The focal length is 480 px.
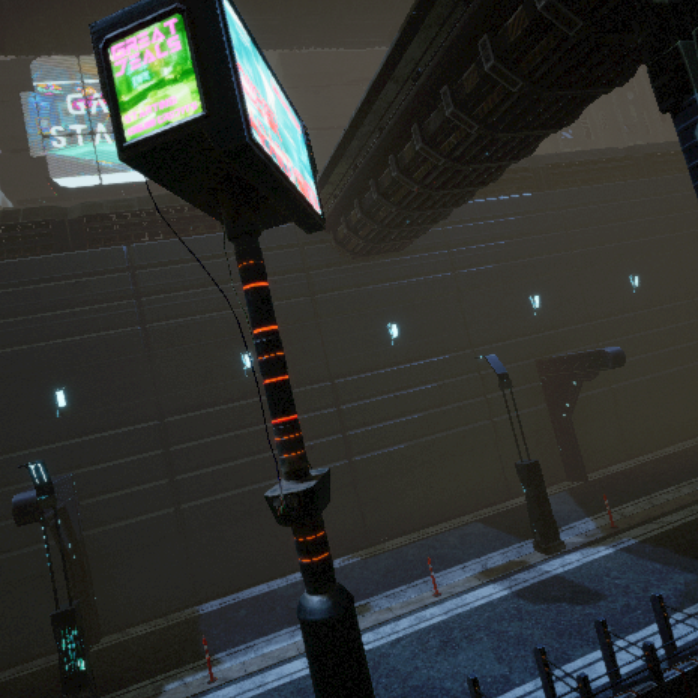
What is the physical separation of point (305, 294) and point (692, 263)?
19.1m

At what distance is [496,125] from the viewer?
9.84 metres

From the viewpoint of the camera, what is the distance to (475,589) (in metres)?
12.7

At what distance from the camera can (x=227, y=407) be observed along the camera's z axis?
52.4ft

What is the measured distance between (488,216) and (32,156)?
23.6 m

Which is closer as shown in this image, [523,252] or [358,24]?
[523,252]

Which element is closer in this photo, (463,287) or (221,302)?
(221,302)

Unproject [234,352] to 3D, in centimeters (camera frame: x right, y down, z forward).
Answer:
(-403, 9, 1650)

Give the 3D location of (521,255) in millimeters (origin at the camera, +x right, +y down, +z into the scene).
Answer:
(7151, -3929, 20705)

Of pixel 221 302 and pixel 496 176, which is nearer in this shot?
pixel 496 176

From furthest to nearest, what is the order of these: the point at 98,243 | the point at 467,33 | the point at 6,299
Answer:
the point at 98,243 > the point at 6,299 > the point at 467,33

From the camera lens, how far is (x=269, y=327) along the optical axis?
474 cm

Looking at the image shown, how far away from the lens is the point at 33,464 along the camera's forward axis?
9.29 m

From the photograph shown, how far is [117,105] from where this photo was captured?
3737 mm

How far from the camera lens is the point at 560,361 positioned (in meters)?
18.9

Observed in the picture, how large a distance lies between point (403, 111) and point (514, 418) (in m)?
12.8

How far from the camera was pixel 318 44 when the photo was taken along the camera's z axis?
24709 mm

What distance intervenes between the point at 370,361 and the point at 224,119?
582 inches

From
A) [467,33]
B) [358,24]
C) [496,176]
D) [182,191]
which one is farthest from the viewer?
[358,24]

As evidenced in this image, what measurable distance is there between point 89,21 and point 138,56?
856 inches

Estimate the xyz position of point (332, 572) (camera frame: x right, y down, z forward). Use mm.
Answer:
(-176, 2134, 4648)

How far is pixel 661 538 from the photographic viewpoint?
1347cm

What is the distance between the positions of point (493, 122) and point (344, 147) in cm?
459
